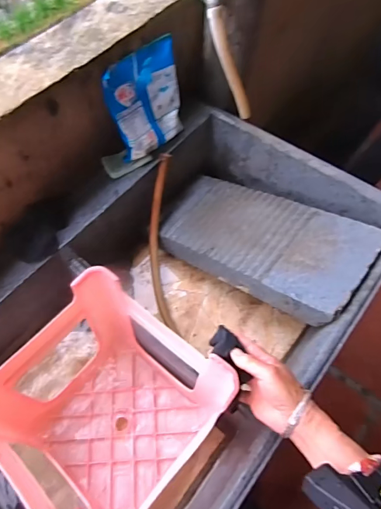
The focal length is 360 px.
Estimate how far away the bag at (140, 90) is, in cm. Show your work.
Opposite edges: (141, 47), (140, 158)
Actual size: about 23.1 cm
Apparent size = sqrt((141 - 140)^2 + (158 - 47)^2) = 111 px
Depth = focal length * actual size / apparent size = 360 * 23.1 / 111 = 74.9 cm
